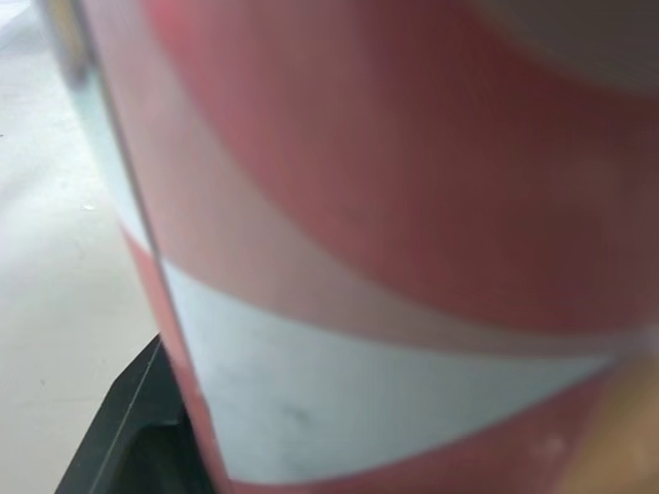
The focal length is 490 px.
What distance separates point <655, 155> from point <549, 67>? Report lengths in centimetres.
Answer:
1.5
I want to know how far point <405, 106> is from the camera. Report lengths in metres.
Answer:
0.048
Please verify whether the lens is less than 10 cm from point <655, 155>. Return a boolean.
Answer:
True
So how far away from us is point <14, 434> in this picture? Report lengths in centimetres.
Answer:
10.9
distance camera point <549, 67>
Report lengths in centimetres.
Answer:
4.6
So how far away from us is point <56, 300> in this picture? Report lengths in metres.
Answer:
0.143
